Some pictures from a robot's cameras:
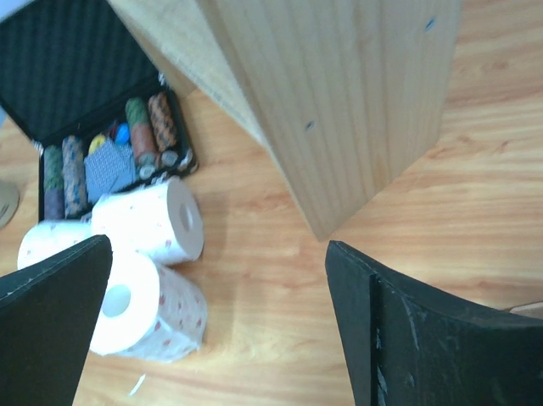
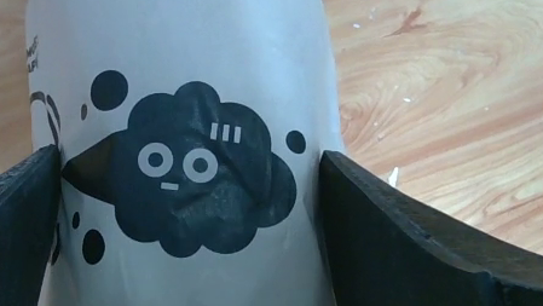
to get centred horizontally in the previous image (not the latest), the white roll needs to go right.
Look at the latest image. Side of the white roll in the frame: left.
